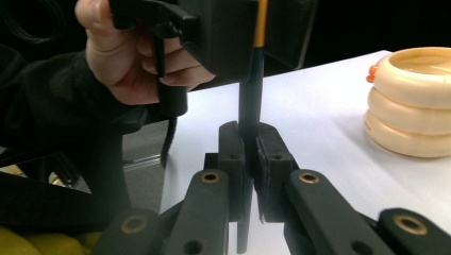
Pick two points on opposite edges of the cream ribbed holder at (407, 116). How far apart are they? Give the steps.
Physical size ~ 12.3 cm
Edge pixels: (407, 49), (407, 154)
Apparent size = 154 - 49 = 105 px
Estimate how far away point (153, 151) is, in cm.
161.9
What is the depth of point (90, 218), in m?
0.330
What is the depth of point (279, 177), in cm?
7.7
